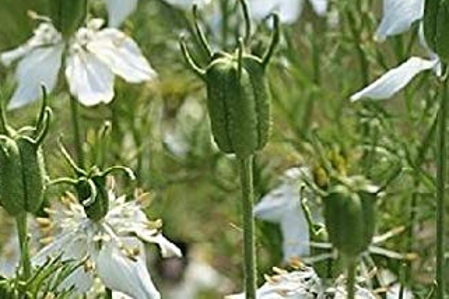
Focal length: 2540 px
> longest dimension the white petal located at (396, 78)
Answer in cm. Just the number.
1.5
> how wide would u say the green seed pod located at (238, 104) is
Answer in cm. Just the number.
0.9
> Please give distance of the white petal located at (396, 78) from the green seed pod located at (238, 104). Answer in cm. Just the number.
4.8
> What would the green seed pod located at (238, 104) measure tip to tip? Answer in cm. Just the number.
1.4
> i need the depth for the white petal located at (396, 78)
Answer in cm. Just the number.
40.1
